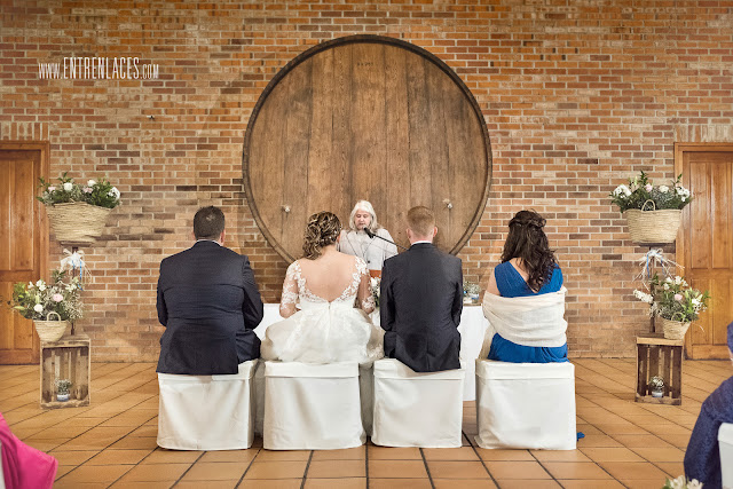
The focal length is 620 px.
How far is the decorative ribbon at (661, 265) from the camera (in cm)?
498.4
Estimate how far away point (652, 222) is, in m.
3.734
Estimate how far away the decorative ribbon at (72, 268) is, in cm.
366.7
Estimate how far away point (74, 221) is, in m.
3.693
